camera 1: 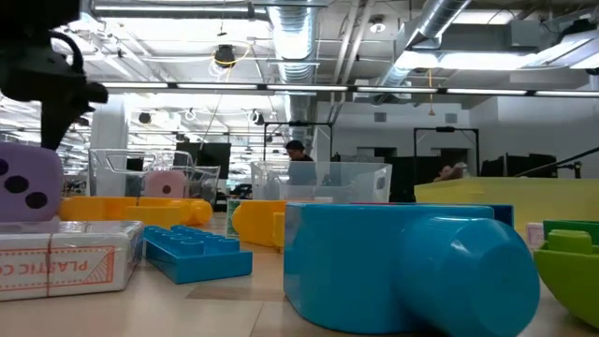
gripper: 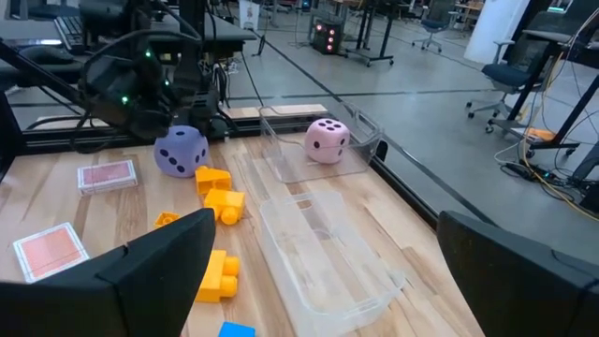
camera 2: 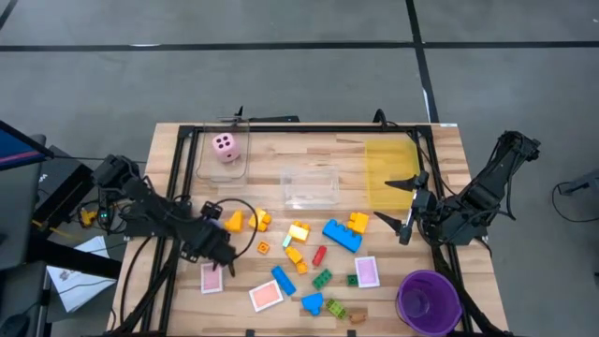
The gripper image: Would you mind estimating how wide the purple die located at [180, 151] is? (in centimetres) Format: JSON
{"result_cm": 10.5}
